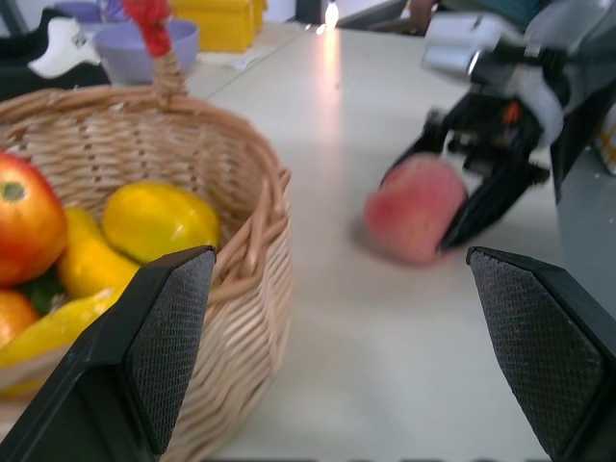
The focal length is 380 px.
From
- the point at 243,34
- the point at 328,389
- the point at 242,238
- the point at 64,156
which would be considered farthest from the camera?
the point at 243,34

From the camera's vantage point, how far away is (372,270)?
26.1 centimetres

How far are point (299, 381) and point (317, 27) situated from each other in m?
0.74

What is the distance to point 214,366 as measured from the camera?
14.2 cm

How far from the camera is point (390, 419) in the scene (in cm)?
18.7

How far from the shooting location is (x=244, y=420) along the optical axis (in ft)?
0.61

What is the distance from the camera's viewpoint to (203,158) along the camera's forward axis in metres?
0.24

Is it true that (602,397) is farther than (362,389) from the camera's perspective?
No

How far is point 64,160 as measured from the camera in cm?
24.1

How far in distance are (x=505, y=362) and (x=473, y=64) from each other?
0.554ft

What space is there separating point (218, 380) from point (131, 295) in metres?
0.09

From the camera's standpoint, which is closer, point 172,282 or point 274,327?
point 172,282

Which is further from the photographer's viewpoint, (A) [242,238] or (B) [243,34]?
(B) [243,34]

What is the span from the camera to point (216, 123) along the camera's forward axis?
222 millimetres

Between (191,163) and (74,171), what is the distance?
0.08m

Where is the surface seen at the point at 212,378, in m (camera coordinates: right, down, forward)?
(-0.036, 0.056, 0.146)

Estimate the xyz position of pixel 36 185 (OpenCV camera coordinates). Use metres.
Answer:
(-0.126, -0.022, 0.175)

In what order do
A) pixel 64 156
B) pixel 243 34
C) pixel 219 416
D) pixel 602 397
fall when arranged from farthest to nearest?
pixel 243 34
pixel 64 156
pixel 219 416
pixel 602 397

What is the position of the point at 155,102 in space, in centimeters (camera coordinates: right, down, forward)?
(-9.0, -7.7, 22.6)

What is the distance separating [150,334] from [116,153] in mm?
219

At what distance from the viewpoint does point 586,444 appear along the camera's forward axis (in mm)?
62

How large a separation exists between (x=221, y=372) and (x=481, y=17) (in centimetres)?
21.8

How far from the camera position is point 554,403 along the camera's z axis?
0.221 ft
